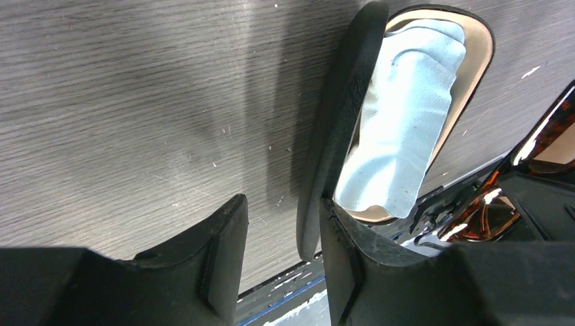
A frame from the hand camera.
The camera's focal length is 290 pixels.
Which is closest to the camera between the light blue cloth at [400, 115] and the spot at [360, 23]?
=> The spot at [360, 23].
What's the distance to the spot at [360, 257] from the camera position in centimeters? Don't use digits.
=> Seven centimetres.
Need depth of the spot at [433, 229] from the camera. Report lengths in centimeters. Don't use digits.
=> Forty-seven centimetres.
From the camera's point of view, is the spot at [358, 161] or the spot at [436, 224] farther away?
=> The spot at [436, 224].
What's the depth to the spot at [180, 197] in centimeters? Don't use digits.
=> Sixteen centimetres.
